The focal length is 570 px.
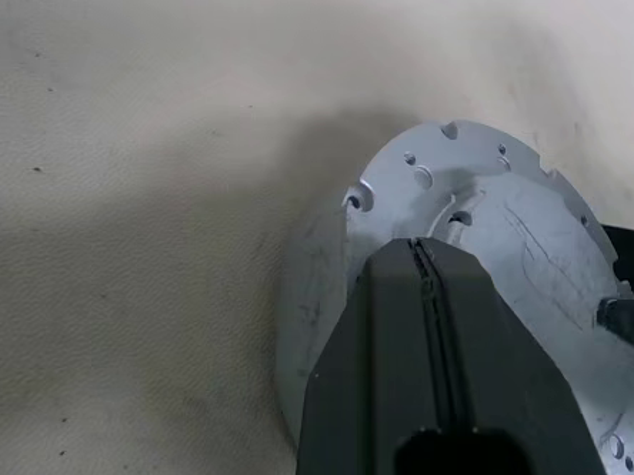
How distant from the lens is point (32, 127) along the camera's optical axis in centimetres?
11.0

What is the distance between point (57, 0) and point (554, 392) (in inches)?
4.75

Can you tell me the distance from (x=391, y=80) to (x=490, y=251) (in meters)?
0.08

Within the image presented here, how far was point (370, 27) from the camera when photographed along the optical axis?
17.2cm

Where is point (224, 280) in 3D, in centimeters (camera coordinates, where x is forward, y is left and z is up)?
(12.1, 1.9, -0.9)

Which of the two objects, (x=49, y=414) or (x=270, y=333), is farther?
(x=270, y=333)

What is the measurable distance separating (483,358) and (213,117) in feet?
0.30

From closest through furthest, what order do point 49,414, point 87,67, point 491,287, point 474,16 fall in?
point 491,287 < point 49,414 < point 87,67 < point 474,16

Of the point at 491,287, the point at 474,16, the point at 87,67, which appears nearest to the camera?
the point at 491,287

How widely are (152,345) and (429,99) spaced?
115mm

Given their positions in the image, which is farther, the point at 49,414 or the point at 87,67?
the point at 87,67

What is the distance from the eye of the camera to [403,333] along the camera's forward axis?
67 millimetres

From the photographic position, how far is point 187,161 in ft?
0.41

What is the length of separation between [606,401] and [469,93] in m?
0.12

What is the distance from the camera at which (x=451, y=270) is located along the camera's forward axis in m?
0.08

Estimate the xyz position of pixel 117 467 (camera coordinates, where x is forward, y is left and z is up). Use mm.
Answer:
(102, 34, -40)

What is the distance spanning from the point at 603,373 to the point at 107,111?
0.12 m

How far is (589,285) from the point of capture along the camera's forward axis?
4.86 inches

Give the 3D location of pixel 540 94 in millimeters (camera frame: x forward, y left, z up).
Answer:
(220, -91, 58)

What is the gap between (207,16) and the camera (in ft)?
0.46

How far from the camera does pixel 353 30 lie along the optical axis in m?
0.17

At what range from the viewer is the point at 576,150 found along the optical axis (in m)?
0.22
